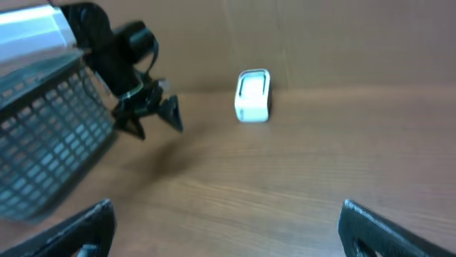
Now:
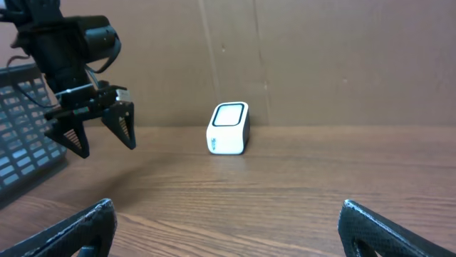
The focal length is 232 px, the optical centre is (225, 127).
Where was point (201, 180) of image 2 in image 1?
[235, 147]
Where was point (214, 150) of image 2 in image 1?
[242, 119]
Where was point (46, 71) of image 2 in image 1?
[109, 81]
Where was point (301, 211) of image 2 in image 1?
[319, 172]
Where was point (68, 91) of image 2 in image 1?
[128, 96]
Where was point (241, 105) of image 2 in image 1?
[264, 75]
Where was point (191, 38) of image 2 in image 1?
[209, 11]
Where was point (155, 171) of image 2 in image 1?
[195, 140]
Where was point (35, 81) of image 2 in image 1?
[80, 72]
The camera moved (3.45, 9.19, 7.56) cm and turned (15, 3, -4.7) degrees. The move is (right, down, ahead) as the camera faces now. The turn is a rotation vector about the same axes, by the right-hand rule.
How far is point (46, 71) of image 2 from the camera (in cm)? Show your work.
In image 1: (109, 81)
Lens distortion: small
Without the rotation = (109, 81) rotated by (-15, -3, 4.7) degrees = (98, 132)
Parallax in y = 132 - 71 = 61 px
Pixels from centre = 132 - 127 = 5 px
Depth = (focal length * move down - pixels from centre * move ahead) / parallax = (232 * 9.19 - 5 * 7.56) / 61 = (2132.08 - 37.8) / 61 = 2094.28 / 61 = 34.3 cm
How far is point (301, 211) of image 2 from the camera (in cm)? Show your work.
In image 1: (319, 172)
Lens distortion: small
Without the rotation = (319, 172) rotated by (-15, -3, 4.7) degrees = (306, 246)
Parallax in y = 246 - 211 = 35 px
Pixels from centre = 246 - 127 = 119 px
Depth = (focal length * move down - pixels from centre * move ahead) / parallax = (232 * 9.19 - 119 * 7.56) / 35 = (2132.08 - 899.64) / 35 = 1232.44 / 35 = 35.2 cm
